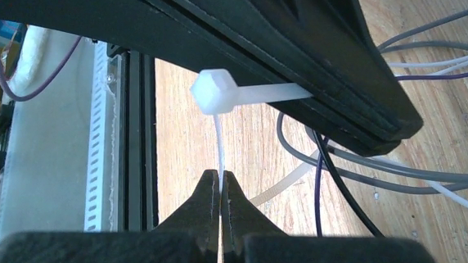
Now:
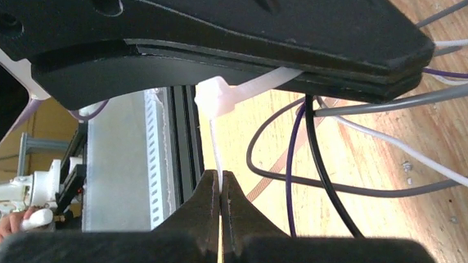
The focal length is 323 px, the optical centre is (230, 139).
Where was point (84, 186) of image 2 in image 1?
[0, 176]
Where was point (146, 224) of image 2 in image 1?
[77, 223]
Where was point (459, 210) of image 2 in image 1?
[420, 225]
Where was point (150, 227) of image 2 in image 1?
[84, 227]
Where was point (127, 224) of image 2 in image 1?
[52, 222]
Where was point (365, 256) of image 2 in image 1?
on the gripper
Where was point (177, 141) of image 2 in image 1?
[128, 136]
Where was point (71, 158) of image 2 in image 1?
out of view
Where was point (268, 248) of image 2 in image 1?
on the gripper
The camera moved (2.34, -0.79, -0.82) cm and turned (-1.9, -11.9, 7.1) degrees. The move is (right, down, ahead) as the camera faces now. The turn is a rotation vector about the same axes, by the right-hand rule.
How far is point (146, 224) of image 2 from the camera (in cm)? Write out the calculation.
In image 1: (77, 223)
Lens distortion: small
Corrected for the turn = (77, 223) rotated by (1.9, 11.9, -7.1) degrees = (163, 219)
Parallax in x = 163 − 146 = 17 px
Pixels from centre = 163 − 230 = -67 px
Depth = (focal length × move right − pixels from centre × move ahead) ÷ parallax = (323 × 2.34 − (-67) × (-0.82)) ÷ 17 = (755.82 − 54.94) ÷ 17 = 700.88 ÷ 17 = 41.2 cm
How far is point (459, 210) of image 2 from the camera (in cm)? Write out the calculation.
In image 1: (420, 225)
Lens distortion: small
Corrected for the turn = (420, 225) rotated by (1.9, 11.9, -7.1) degrees = (533, 195)
Parallax in x = 533 − 459 = 74 px
Pixels from centre = 533 − 230 = 303 px
Depth = (focal length × move right − pixels from centre × move ahead) ÷ parallax = (323 × 2.34 − 303 × (-0.82)) ÷ 74 = (755.82 − (-248.46)) ÷ 74 = 1004.28 ÷ 74 = 13.6 cm
